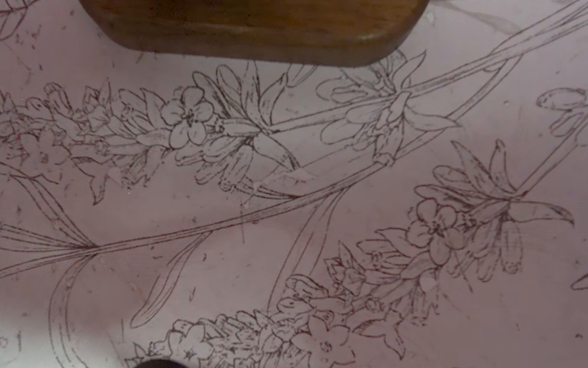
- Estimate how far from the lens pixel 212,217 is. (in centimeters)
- Roughly 15.7 centimeters.
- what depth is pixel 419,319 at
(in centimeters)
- Roughly 15.6 centimeters.
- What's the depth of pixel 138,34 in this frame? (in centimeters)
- Roughly 15.2 centimeters.
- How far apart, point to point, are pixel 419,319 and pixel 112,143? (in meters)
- Roughly 0.134 meters.
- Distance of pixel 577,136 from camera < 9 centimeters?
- No.
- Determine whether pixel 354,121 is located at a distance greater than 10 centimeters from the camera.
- Yes.
